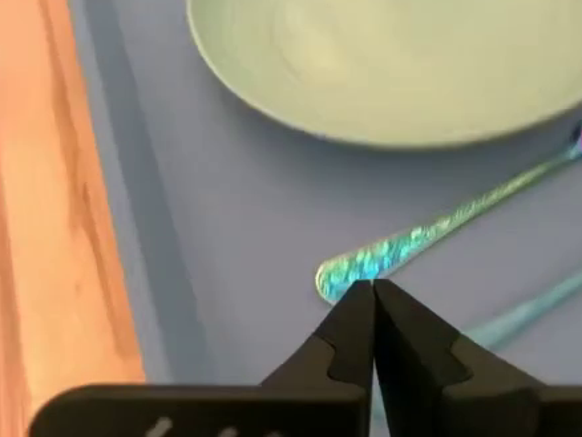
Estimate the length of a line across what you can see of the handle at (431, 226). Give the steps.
True size ≈ 13.6 cm
Edges: (316, 289), (577, 148)
Size in pixels = sqrt((577 - 316)^2 + (289 - 148)^2) = 297 px
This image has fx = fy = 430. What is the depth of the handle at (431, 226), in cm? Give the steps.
Depth = focal length * true size / size in pixels = 430 * 13.6 / 297 = 19.7 cm
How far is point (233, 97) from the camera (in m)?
0.242
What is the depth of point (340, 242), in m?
0.198
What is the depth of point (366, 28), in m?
0.244
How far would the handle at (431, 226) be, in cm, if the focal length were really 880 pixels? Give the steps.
Depth = focal length * true size / size in pixels = 880 * 13.6 / 297 = 40.3 cm
